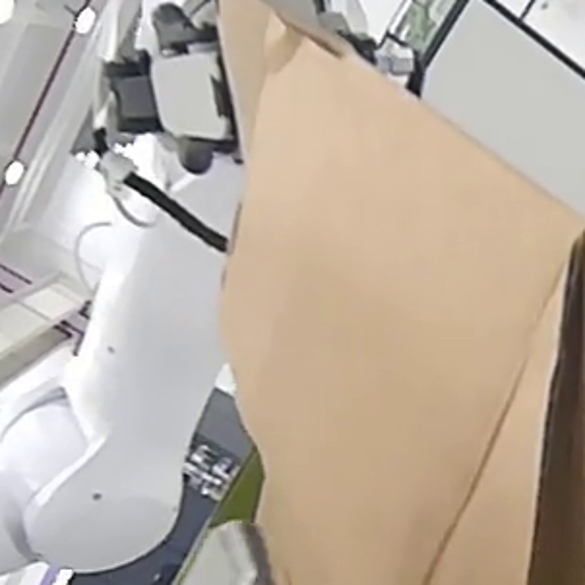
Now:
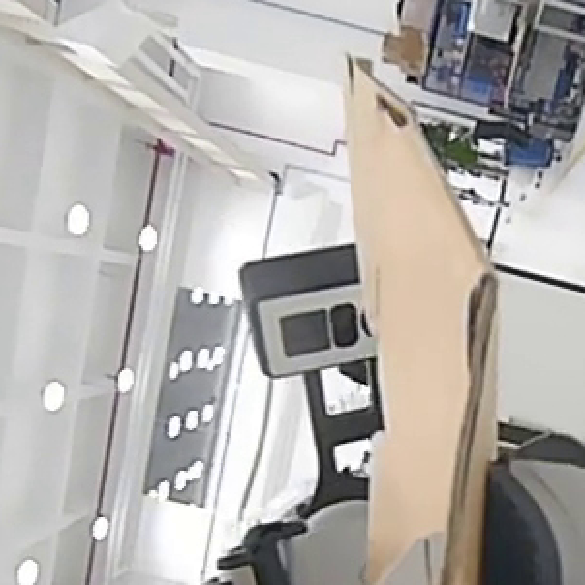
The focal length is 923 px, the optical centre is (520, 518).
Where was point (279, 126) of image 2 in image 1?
out of view
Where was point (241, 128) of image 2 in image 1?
out of view
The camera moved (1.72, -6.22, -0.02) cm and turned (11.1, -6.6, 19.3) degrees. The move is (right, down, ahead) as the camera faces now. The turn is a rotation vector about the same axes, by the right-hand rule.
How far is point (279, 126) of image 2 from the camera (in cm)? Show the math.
In image 1: out of view, so can't triangulate
Depth by eye ~ 639.9 cm
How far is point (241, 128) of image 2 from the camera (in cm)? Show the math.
In image 1: out of view, so can't triangulate
Depth by eye ~ 656.3 cm
